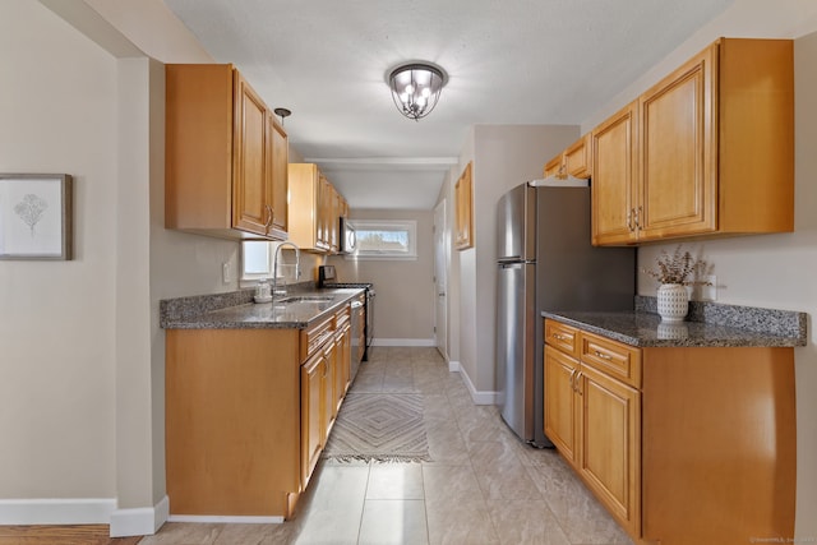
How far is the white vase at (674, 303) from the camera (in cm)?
183.4
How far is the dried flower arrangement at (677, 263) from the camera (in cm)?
194.3
